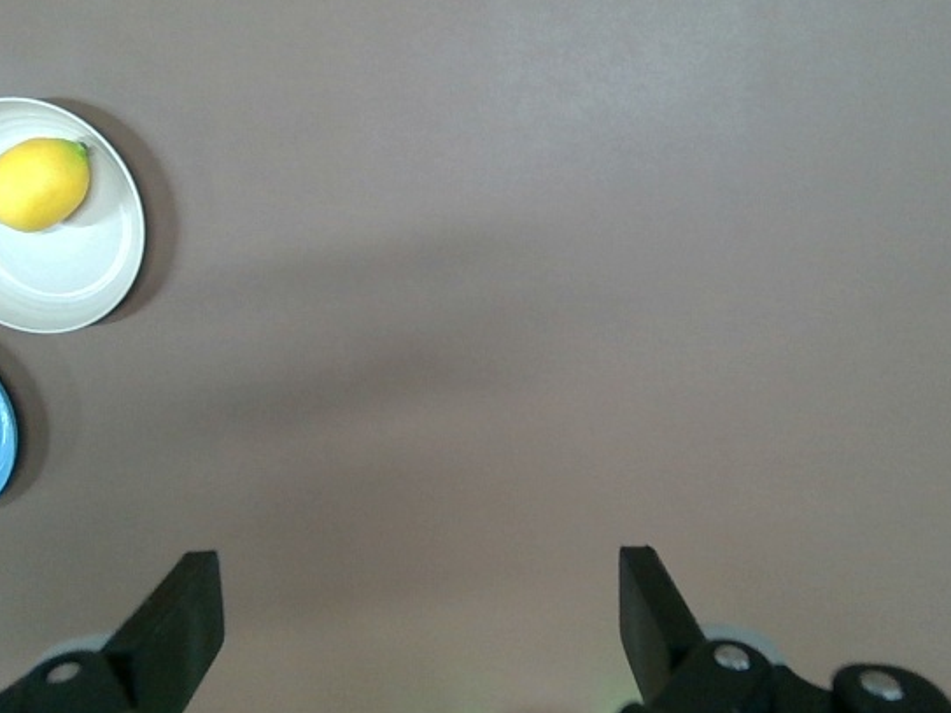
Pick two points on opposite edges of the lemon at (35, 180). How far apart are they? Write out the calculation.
Physical size ≈ 7.1 cm
Edge pixels: (35, 139), (35, 230)
Size in pixels = 230 - 139 = 91 px
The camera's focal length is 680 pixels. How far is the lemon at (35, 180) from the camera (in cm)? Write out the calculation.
Distance from the camera = focal length × physical size / size in pixels = 680 × 7.1 / 91 = 53.1 cm
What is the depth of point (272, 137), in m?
0.563
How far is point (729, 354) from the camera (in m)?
0.581
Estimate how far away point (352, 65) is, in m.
0.544
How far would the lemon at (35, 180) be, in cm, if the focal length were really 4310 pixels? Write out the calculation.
Distance from the camera = focal length × physical size / size in pixels = 4310 × 7.1 / 91 = 336.3 cm
